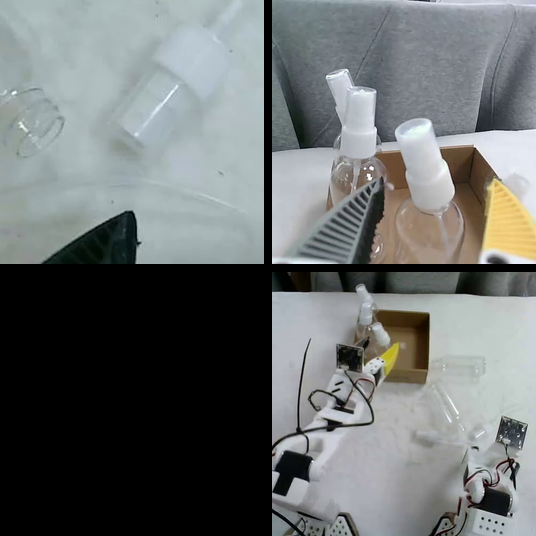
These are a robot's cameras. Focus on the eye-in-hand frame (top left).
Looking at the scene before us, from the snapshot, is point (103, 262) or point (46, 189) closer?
point (103, 262)

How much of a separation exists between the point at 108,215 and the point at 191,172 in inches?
1.22

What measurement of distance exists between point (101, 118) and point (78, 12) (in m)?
0.04

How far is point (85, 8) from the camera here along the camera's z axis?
18.0 centimetres

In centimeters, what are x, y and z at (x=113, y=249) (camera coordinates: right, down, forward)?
(-0.4, 2.9, 11.8)

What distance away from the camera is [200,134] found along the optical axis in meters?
0.16

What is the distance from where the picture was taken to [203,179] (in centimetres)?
15.6

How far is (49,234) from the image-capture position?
0.522 feet

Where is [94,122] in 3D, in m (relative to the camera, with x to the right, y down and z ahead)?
(-0.013, -0.003, 0.168)

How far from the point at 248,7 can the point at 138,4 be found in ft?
0.13

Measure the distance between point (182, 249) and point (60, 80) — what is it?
7.3 centimetres

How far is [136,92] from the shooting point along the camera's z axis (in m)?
0.16

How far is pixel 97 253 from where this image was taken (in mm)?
117

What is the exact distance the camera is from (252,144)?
0.514 feet

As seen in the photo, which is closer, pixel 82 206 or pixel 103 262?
pixel 103 262

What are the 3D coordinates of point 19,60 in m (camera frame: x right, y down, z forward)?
(-0.040, -0.026, 0.178)

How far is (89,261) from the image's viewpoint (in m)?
0.11

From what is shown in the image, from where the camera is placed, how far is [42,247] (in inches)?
6.24

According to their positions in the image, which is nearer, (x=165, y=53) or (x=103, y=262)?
(x=103, y=262)

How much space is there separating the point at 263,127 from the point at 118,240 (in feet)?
0.22
